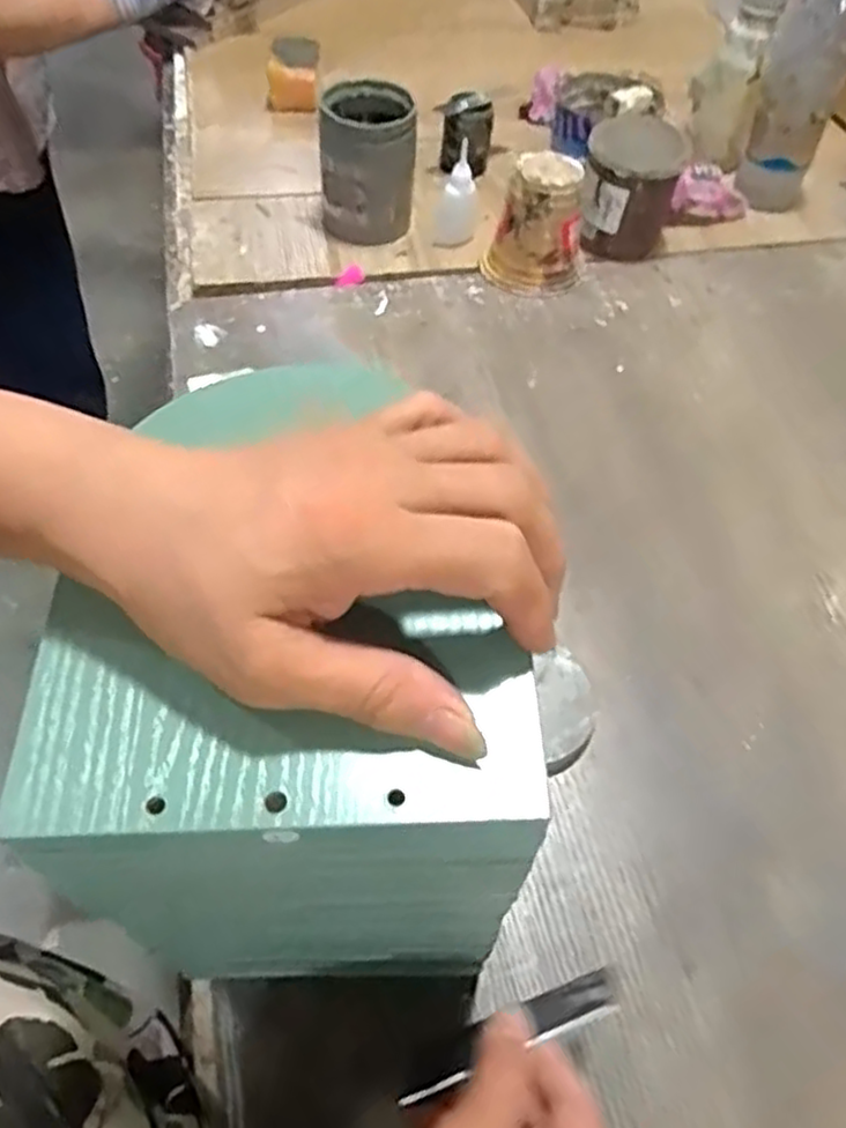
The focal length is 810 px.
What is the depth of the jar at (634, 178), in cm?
74.0
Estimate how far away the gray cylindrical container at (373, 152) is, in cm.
73.4
